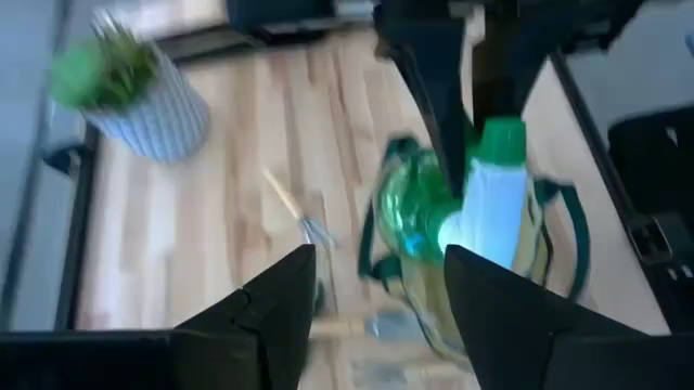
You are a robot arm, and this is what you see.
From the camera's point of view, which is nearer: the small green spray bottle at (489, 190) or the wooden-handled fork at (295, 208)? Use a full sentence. In this photo, of the small green spray bottle at (489, 190) and the wooden-handled fork at (295, 208), the one closer to the camera is the small green spray bottle.
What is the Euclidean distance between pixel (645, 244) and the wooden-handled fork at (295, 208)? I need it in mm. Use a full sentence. The vector from pixel (645, 244) to the wooden-handled fork at (295, 208) has a length of 417 mm.
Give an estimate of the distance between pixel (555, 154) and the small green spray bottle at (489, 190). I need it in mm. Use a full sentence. The real-world distance between pixel (555, 154) and the small green spray bottle at (489, 190) is approximately 403 mm.
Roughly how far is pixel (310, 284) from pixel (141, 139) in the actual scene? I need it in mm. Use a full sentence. In the real scene, pixel (310, 284) and pixel (141, 139) are separated by 492 mm, point to point.
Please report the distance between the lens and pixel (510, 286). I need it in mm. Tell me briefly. In camera coordinates, pixel (510, 286) has a depth of 76 mm.
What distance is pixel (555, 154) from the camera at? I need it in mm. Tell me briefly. The camera is separated from pixel (555, 154) by 469 mm.
